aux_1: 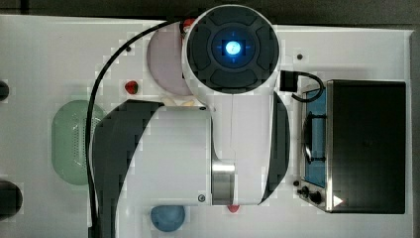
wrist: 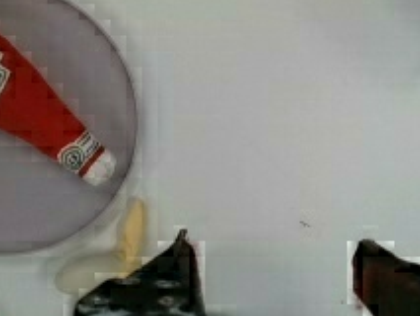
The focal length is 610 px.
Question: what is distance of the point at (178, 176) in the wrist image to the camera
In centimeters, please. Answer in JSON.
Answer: {"estimate_cm": 57.6}

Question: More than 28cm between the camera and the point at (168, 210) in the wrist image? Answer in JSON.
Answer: {"estimate": true}

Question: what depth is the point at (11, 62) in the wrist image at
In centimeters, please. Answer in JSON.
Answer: {"estimate_cm": 52.0}

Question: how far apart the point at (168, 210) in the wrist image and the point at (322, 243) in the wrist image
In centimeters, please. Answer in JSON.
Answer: {"estimate_cm": 15.0}

